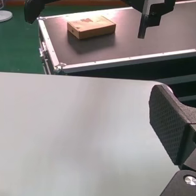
<question>how far the surface at (161, 155) from the black flight case near (181, 50)
I need it in centimeters. Say it as you would aloud.</question>
<answer>One hundred ten centimetres.</answer>
<question>how far the surface at (68, 32) from the surface at (133, 48)
I need it in centimeters. Say it as you would aloud.</question>
<answer>Forty centimetres.</answer>
<question>how far the surface at (108, 151) from the surface at (78, 178)
I need it in centimeters. Say it as you would aloud.</question>
<answer>Nine centimetres.</answer>
<question>how far the surface at (131, 111) from the surface at (116, 71)
I need it in centimeters. Say it as you would aloud.</question>
<answer>Seventy-nine centimetres.</answer>
<question>Say which is nearer to the lens: the surface at (161, 155) or the surface at (133, 48).</question>
<answer>The surface at (161, 155).</answer>
